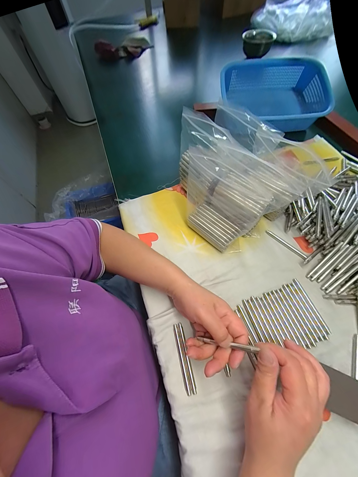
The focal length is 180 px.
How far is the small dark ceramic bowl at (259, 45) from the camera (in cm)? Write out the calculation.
Opposite edges: (241, 38), (276, 38)
Real size ≈ 14.1 cm
Size in the image = 276 - 241 = 35 px
Depth = focal length * real size / size in the image = 180 * 14.1 / 35 = 72.5 cm
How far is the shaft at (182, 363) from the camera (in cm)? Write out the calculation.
Opposite edges: (177, 323), (190, 395)
Real size ≈ 11.3 cm
Size in the image = sqrt((190 - 177)^2 + (395 - 323)^2) = 73 px
Depth = focal length * real size / size in the image = 180 * 11.3 / 73 = 27.9 cm
